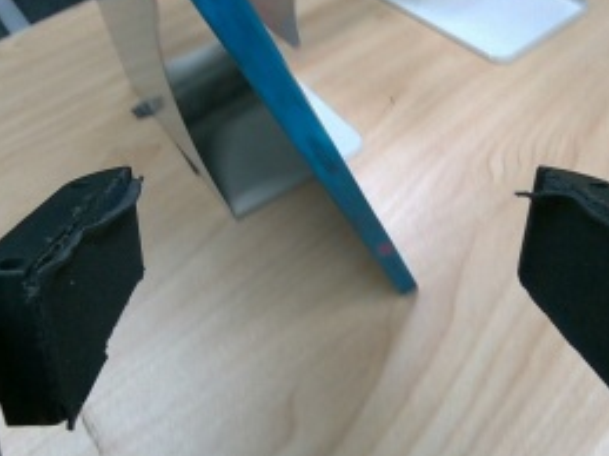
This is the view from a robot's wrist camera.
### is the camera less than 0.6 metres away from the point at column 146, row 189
Yes

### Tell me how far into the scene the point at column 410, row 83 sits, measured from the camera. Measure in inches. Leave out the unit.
12

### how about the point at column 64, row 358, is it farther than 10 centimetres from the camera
No

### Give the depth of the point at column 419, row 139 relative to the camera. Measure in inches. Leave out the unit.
11

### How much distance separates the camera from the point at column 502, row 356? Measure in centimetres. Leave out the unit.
20

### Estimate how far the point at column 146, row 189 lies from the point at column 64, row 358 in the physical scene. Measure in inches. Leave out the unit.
8

